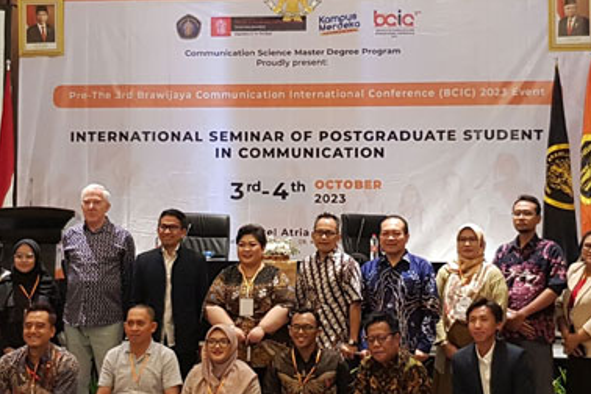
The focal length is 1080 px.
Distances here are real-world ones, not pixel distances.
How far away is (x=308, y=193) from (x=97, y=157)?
50.1 inches

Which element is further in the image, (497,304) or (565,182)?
(565,182)

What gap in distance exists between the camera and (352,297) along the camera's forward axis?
14.5 ft

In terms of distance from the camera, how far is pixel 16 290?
4505mm

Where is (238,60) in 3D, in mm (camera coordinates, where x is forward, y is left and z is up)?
(6321, 336, 803)

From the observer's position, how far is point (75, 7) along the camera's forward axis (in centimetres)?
643

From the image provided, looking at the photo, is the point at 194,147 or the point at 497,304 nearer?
the point at 497,304

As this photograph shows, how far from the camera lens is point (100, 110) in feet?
20.9

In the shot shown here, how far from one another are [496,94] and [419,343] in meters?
2.34

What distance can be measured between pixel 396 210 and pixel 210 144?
1.16 meters

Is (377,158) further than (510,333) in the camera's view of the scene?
Yes

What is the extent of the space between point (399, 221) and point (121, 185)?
2.43 m

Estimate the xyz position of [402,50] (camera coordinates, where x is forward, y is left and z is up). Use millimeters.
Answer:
(6337, -622, 853)

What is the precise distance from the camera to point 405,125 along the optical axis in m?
6.31

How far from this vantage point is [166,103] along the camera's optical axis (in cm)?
636

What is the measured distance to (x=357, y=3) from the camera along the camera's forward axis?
6.34m

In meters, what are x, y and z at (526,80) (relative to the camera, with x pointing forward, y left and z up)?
(6.26, -1.32, 0.67)

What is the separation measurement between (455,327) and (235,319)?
893 mm

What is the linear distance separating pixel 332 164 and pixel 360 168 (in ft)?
0.54

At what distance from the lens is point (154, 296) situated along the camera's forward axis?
177 inches

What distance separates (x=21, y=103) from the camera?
6376mm
